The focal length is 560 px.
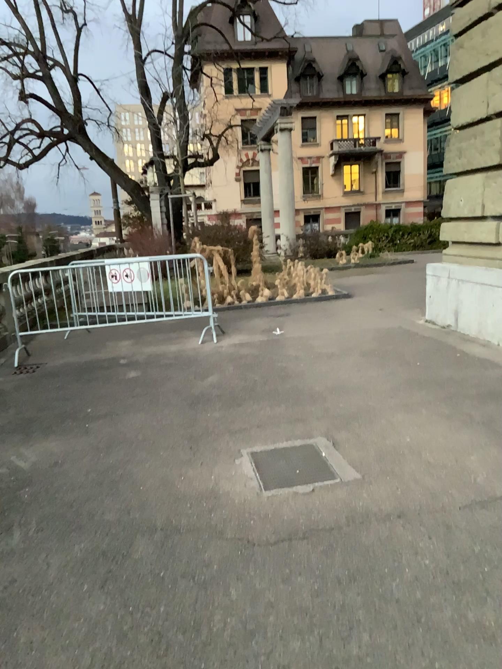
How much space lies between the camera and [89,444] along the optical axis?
3.94 metres

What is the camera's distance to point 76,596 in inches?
89.7

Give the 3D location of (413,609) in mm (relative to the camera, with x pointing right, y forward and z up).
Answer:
(595, 2023, -1027)

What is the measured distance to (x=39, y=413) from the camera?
4773 mm

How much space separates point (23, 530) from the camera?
9.36 feet

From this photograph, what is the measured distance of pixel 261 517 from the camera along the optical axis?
275 cm

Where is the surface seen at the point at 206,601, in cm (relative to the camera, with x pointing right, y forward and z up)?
(-17, 216, -107)

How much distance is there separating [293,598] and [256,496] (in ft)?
2.81

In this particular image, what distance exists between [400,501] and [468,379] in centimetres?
218

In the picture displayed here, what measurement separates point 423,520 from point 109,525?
1541 mm

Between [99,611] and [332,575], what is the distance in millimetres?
931

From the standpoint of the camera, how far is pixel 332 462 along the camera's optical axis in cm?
329

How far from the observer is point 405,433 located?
3.60m

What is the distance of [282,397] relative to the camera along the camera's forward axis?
461 centimetres

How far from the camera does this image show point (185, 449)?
3.70m

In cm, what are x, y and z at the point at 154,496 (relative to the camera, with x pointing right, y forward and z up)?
(-53, 308, -94)

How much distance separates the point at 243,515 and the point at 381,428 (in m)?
1.35
